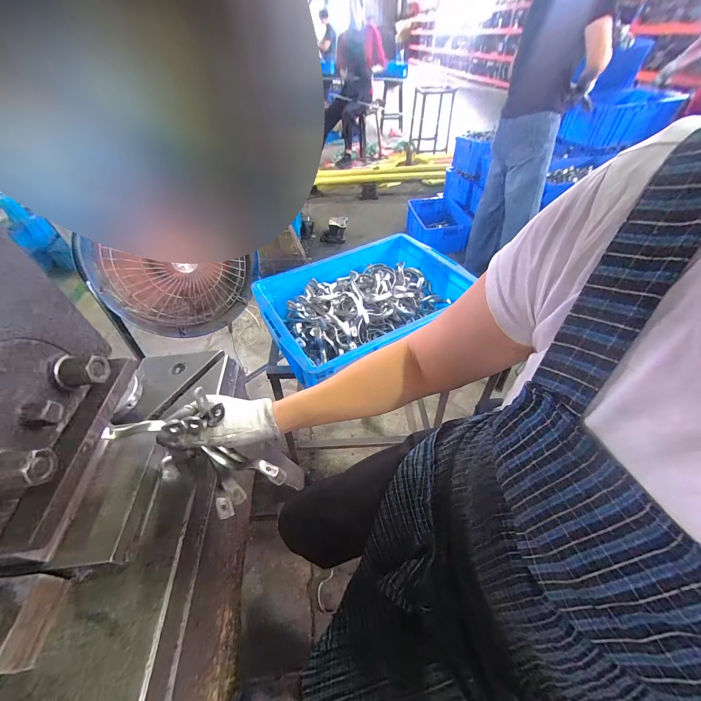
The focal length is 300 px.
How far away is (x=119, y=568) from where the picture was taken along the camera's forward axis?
0.950ft

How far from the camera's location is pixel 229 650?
374 mm

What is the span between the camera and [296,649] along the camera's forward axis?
2.589 feet

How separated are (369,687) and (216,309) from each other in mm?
922

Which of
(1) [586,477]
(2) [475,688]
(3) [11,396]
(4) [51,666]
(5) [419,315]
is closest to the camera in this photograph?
(1) [586,477]

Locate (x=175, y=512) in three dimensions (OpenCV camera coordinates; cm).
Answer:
(-19.4, 17.9, 32.9)

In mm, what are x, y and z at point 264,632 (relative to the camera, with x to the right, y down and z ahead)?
(-236, 774, 814)

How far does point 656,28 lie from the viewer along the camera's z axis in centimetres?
127.8

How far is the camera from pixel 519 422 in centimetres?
22.9

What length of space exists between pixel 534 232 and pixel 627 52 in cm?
200.7

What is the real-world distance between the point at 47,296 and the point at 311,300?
0.464 m

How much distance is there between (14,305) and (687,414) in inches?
17.16

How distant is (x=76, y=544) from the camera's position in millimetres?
291

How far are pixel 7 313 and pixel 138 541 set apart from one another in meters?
0.243

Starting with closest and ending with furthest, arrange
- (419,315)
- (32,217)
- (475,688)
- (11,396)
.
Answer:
(11,396), (475,688), (419,315), (32,217)

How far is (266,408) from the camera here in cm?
34.4

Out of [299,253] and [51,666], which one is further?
[299,253]

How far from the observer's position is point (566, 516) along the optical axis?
199 mm

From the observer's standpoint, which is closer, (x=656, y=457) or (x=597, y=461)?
(x=656, y=457)

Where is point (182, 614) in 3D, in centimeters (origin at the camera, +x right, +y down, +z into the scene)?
(-16.6, 26.1, 29.4)

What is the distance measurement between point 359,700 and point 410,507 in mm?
225

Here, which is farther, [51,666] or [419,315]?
[419,315]

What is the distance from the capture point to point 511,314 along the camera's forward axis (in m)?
0.252
